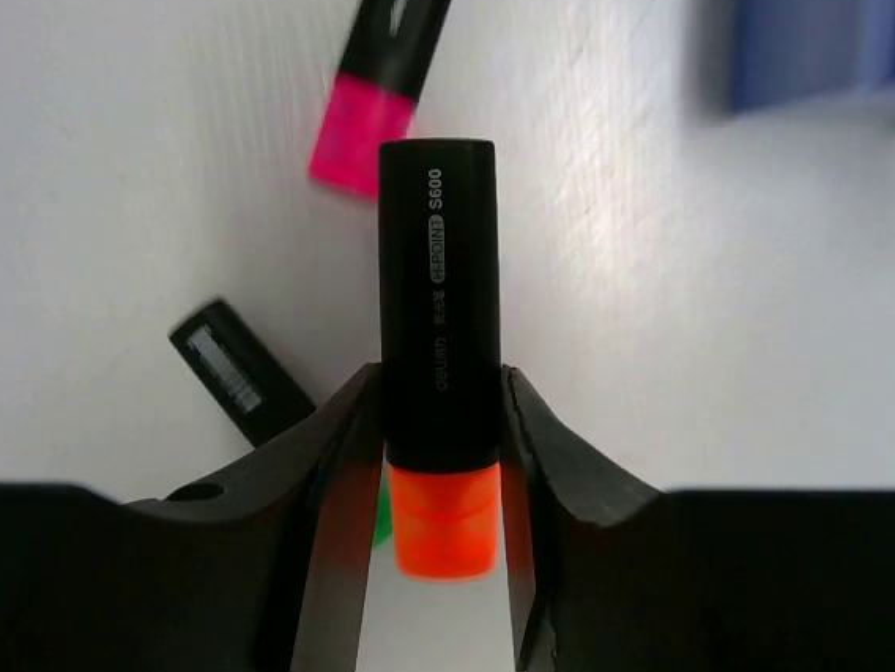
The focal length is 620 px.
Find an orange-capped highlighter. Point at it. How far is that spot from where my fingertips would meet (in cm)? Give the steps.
Where the fingertips would meet: pixel (443, 382), depth ≈ 14.9 cm
Orange-capped highlighter: pixel (440, 303), depth ≈ 12.6 cm
Ahead = object depth - fingertip depth = 12.6 - 14.9 = -2.3 cm
Right of the fingertips ≈ 0.0 cm
Down from the fingertips ≈ -1.9 cm
Straight-line distance = √(ahead² + right² + down²) = √((-2.3)² + 0.0² + (-1.9)²) = 3.0 cm
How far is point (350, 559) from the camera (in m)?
0.112
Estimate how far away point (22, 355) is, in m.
0.226
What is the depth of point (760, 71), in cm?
17.9
